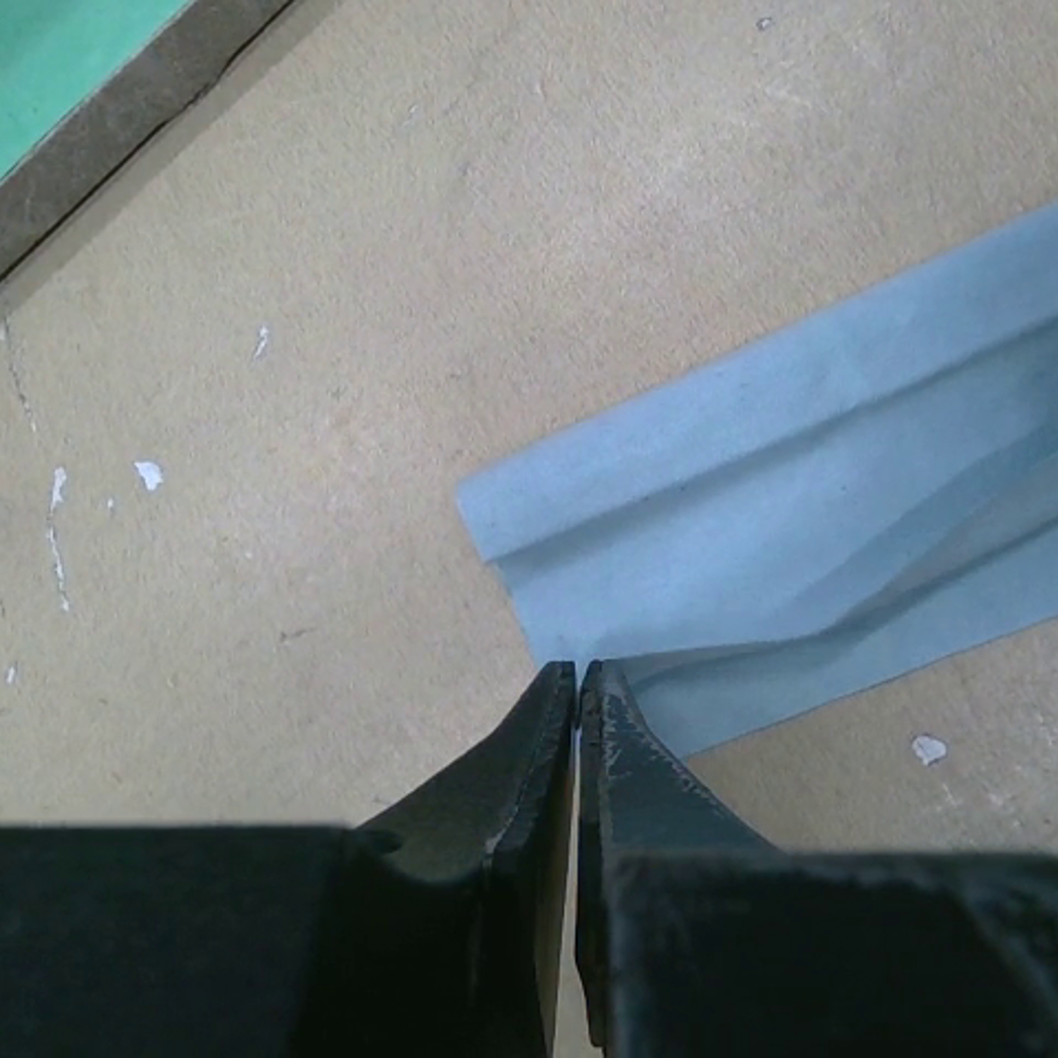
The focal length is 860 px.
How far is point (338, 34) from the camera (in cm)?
17.5
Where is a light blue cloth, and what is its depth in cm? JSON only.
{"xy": [889, 486], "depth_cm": 15.5}
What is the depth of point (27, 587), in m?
0.18
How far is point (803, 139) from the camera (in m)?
0.16
